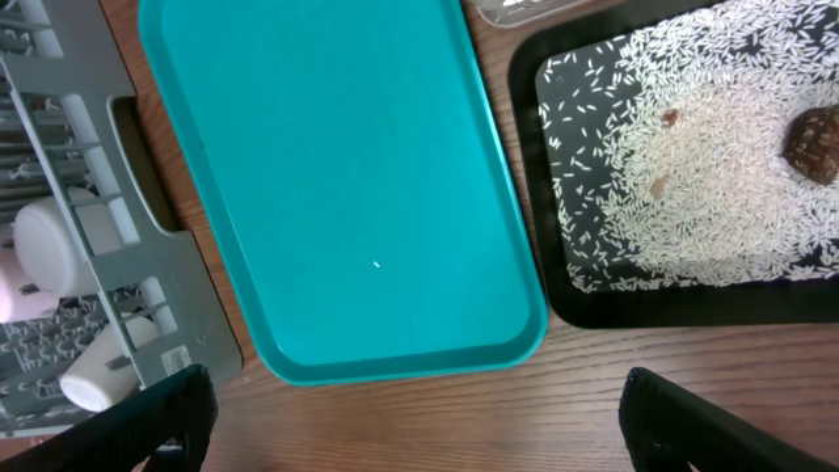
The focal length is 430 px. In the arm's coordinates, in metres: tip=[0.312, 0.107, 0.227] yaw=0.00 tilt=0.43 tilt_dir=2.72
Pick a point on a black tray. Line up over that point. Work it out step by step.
Black tray: at (779, 302)
Where the gripper would land: (543, 208)
Error right in the picture ≈ 0.142 m
Error up in the picture ≈ -0.045 m
Picture right, in the arm's axes = (cos(yaw), sin(yaw)) = (cos(0.00), sin(0.00)) = (1.000, 0.000)
Picture up, in the arm's axes = (-sin(yaw), cos(yaw)) = (0.000, 1.000)
Move = error right × picture right + error up × picture up = 0.142 × (1.000, 0.000) + (-0.045) × (0.000, 1.000) = (0.142, -0.045) m
New position = tip + move = (0.312, 0.107) + (0.142, -0.045) = (0.454, 0.062) m
Length of the move = √(0.142² + (-0.045)²) = 0.149 m
Lined up to begin with (within 0.02 m)? 0.149 ≥ 0.02, so no
